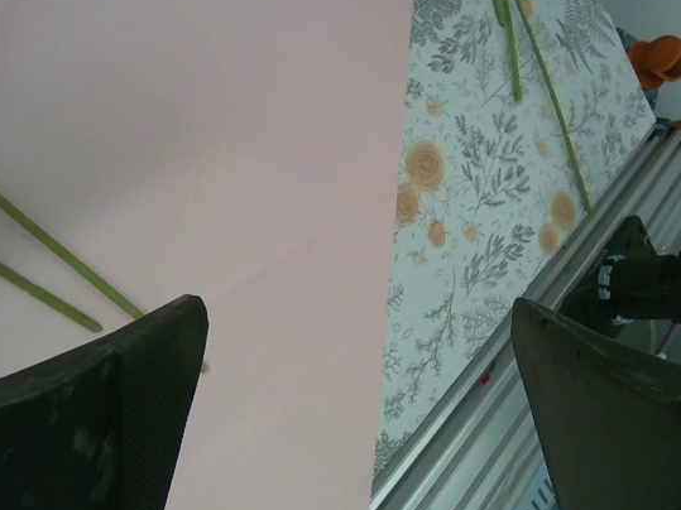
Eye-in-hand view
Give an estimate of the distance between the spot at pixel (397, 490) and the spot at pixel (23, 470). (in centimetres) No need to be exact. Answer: 32
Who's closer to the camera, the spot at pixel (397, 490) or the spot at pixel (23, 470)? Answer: spot at pixel (23, 470)
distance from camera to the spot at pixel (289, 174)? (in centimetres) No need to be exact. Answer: 33
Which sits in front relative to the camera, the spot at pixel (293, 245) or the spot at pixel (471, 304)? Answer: spot at pixel (293, 245)
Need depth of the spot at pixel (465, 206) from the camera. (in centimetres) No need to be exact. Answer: 41
